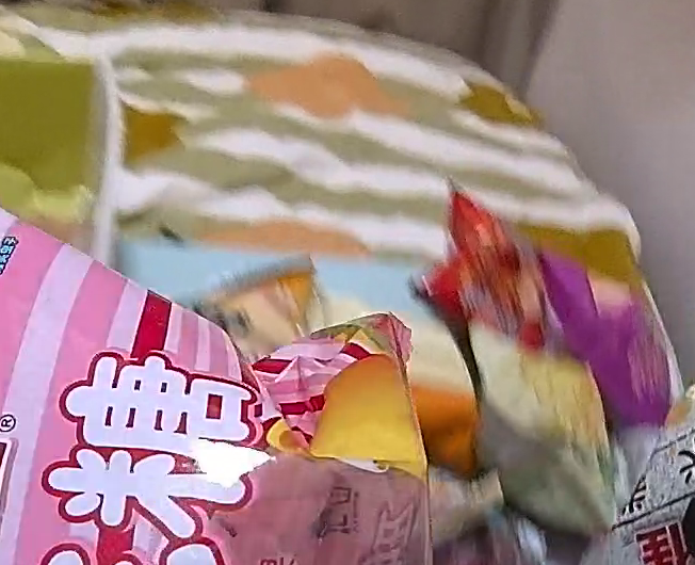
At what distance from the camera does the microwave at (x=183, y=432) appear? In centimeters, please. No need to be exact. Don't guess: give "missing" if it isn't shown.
missing
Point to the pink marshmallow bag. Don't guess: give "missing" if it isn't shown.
(x=131, y=557)
